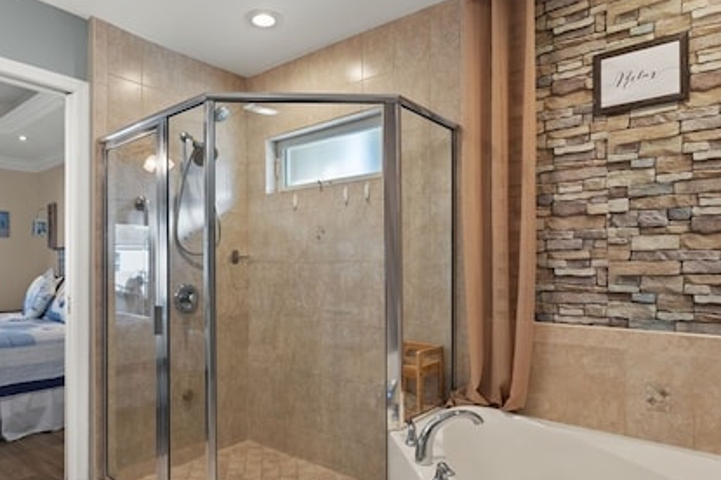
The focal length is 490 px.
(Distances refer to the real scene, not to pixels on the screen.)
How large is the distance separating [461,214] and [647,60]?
89 centimetres

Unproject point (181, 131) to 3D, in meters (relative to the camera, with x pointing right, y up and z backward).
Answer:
(-0.82, 0.49, -2.20)

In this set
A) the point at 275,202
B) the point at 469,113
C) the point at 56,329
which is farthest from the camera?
the point at 56,329

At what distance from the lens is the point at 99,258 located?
2440 millimetres

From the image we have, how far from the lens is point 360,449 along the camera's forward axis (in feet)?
8.07

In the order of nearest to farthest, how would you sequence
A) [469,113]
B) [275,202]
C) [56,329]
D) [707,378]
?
[707,378] < [469,113] < [275,202] < [56,329]

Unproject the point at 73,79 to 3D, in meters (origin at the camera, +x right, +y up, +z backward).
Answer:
(-1.45, 0.81, -2.38)

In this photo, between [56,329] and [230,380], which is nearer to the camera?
[230,380]

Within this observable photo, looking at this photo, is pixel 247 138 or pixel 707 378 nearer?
pixel 707 378

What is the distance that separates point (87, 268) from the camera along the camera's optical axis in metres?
2.39

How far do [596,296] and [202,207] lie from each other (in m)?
1.65

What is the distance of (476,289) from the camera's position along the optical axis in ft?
7.09

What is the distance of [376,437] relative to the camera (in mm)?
2376

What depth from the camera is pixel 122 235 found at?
7.92 ft

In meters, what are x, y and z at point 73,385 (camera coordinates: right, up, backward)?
(-1.46, -0.74, -2.33)

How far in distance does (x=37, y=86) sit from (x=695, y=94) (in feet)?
9.09

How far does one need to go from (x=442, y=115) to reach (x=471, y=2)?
0.48 m

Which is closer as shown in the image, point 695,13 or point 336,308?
point 695,13

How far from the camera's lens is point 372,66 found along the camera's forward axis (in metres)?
2.70

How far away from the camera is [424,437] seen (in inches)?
65.9

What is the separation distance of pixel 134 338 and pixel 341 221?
3.93 ft

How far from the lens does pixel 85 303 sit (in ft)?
7.78

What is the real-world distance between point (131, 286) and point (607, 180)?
7.12 ft
